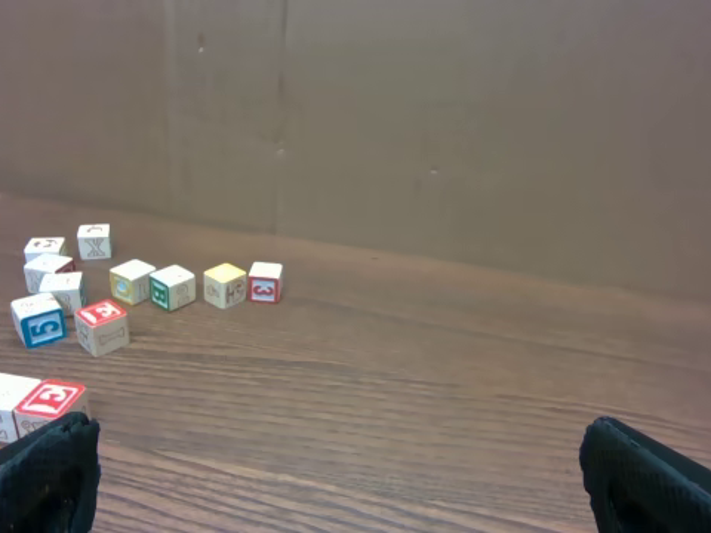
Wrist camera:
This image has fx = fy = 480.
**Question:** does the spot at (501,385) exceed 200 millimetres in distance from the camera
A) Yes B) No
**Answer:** A

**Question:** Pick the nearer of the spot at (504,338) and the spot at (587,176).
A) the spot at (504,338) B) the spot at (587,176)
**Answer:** A

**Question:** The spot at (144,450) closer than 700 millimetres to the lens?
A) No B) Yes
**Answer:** B

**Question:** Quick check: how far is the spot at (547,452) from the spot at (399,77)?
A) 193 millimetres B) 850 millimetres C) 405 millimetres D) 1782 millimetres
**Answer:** C

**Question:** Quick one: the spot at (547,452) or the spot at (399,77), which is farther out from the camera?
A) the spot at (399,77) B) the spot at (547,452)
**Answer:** A

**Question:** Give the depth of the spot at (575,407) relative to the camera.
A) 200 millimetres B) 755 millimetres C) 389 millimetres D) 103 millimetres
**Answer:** C

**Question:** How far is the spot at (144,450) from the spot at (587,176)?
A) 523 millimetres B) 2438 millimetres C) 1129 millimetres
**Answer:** A

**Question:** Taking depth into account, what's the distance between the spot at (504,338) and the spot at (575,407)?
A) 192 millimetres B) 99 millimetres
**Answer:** B

